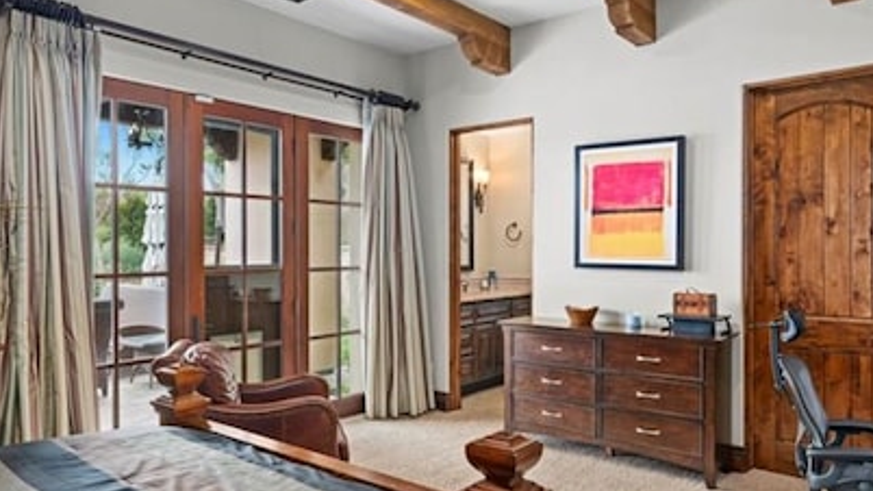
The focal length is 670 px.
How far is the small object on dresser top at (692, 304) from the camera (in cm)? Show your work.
Endpoints: (671, 303), (717, 304)
Physical size ≈ 26.9 cm
Apparent size = √((717 - 671)² + (304 - 303)²) = 46 px
Distance = focal length · physical size / apparent size = 670 · 26.9 / 46 = 391.8 cm
